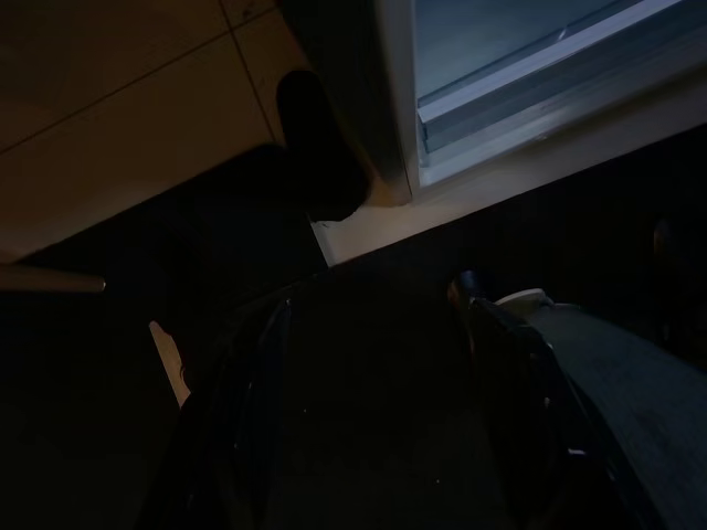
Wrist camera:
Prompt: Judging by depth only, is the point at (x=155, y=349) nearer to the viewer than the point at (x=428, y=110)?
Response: no

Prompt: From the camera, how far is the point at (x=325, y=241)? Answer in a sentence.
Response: That's 60.1 cm.

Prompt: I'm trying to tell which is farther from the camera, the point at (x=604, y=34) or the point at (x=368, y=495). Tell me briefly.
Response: The point at (x=368, y=495), by depth.

